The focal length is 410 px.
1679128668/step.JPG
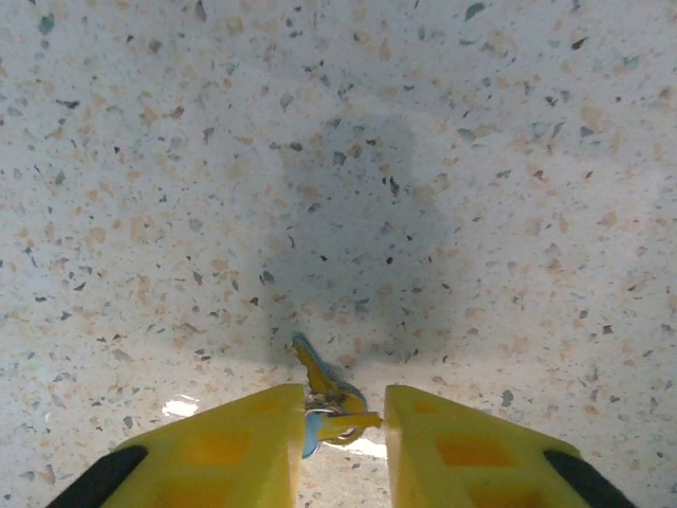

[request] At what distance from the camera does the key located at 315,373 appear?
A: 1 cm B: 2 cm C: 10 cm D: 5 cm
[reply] C
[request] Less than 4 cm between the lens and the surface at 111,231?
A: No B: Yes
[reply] A
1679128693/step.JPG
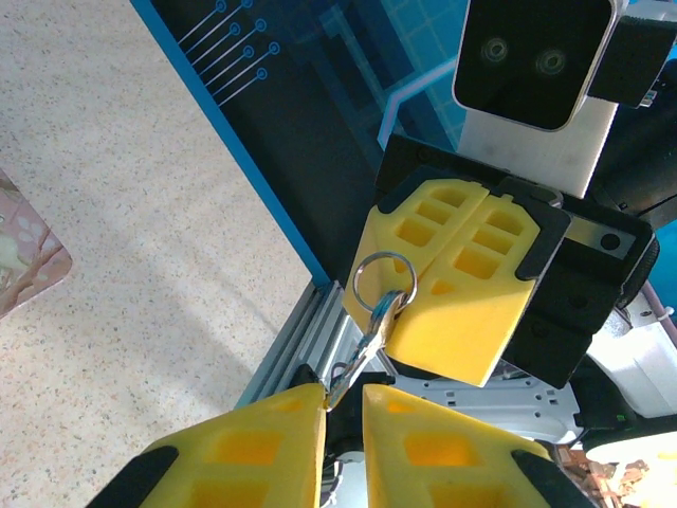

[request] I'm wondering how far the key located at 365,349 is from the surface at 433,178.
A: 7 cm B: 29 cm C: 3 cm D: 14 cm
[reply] A
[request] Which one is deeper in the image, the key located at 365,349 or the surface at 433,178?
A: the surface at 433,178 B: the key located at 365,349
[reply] A
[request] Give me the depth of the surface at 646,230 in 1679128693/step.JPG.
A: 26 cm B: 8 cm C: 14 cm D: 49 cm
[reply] C
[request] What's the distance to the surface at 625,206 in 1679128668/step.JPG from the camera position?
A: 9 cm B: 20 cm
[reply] A
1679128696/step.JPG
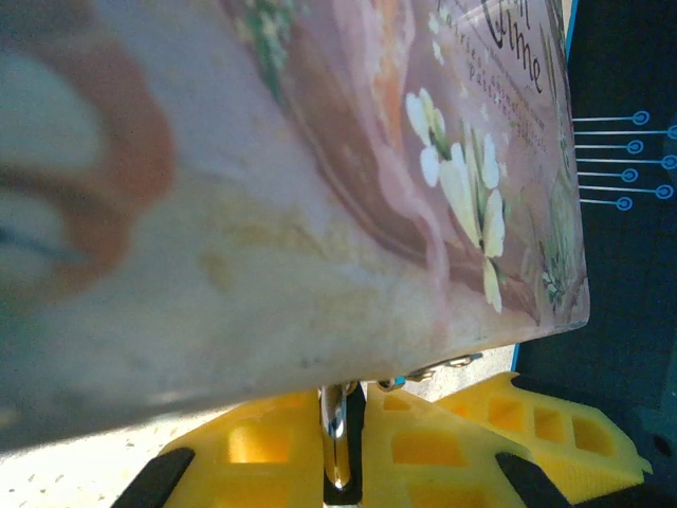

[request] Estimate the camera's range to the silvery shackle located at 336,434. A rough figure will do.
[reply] 7 cm.
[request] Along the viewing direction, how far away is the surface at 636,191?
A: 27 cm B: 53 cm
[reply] B
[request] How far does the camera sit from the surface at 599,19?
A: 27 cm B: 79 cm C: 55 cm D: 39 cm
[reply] C
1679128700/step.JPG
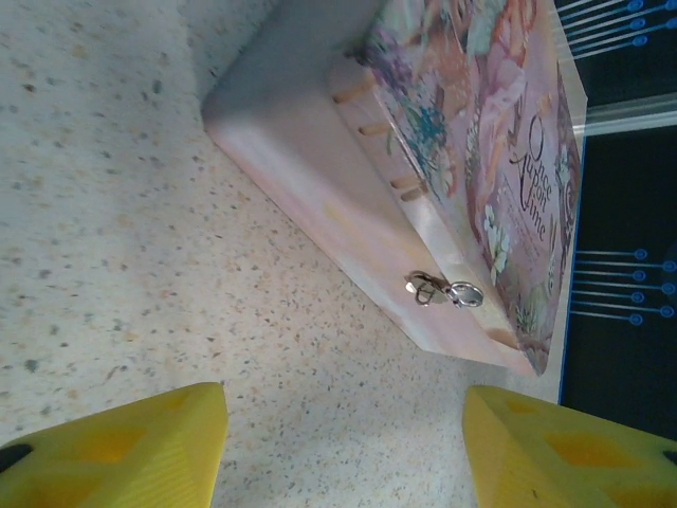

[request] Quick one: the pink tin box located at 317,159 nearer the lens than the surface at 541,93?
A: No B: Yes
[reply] B
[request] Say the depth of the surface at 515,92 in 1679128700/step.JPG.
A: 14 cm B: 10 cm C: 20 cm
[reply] C
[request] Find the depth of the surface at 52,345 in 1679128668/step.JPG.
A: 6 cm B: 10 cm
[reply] B
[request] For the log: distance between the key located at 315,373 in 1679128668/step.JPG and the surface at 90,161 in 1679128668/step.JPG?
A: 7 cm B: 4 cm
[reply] A
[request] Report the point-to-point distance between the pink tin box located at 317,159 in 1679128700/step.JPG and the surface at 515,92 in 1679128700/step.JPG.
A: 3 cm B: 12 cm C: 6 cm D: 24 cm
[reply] B
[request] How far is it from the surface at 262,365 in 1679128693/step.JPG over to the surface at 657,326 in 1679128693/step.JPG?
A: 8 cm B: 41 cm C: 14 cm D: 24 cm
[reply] B
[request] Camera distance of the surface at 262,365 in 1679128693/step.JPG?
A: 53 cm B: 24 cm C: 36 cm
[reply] A
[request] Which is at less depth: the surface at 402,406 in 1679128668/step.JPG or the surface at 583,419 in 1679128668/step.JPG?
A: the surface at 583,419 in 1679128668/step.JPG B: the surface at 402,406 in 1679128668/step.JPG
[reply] B
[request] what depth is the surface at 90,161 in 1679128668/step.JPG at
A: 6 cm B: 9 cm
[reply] B
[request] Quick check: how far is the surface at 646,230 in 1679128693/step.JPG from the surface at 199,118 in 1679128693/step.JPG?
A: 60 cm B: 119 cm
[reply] A
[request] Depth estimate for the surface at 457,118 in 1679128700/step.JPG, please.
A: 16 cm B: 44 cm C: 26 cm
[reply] A
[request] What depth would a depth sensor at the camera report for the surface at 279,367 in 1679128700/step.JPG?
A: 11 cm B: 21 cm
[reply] B
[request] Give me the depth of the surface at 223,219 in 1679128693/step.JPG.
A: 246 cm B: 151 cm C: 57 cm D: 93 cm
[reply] C
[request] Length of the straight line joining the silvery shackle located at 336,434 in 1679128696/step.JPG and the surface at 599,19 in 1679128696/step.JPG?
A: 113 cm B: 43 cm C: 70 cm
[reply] C
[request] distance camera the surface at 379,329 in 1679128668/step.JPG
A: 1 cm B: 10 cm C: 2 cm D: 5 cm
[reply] B
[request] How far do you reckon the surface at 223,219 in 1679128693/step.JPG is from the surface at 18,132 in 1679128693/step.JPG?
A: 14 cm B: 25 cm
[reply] B
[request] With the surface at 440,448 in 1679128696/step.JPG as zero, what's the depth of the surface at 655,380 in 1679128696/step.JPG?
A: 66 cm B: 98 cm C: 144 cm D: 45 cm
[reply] D
